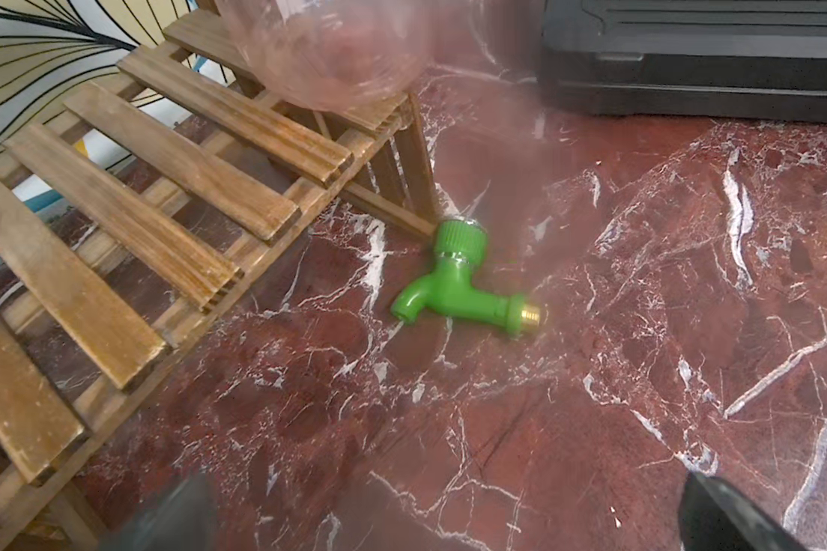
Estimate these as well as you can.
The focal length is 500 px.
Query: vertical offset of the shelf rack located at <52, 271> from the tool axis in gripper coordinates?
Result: Move the gripper 5.1 centimeters down.
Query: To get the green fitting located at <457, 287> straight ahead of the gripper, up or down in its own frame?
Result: Move down.
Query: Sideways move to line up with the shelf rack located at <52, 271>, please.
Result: It comes to 19.8 centimeters left.
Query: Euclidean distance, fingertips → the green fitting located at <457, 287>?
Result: Roughly 27.2 centimeters.
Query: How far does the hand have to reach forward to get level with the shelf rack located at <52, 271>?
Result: 15.2 centimeters along the approach axis.
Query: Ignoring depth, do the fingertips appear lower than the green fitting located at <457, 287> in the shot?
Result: Yes.
